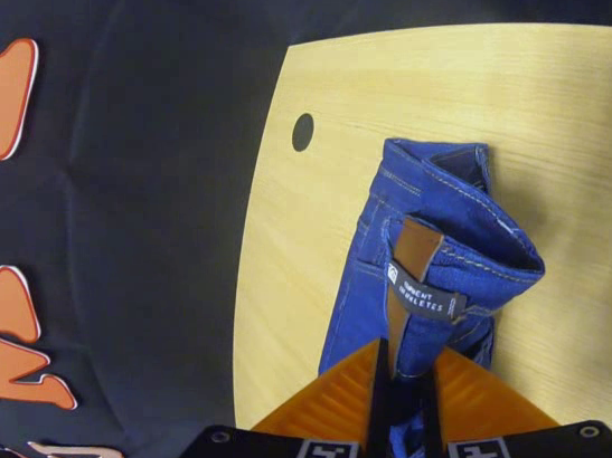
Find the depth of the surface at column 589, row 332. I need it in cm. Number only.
17.1

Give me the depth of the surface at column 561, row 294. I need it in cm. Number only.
19.0

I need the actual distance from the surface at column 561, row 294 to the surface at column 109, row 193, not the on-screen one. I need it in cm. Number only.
57.3

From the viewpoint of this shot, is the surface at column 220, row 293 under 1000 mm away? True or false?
True.

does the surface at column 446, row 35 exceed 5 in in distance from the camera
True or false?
True.

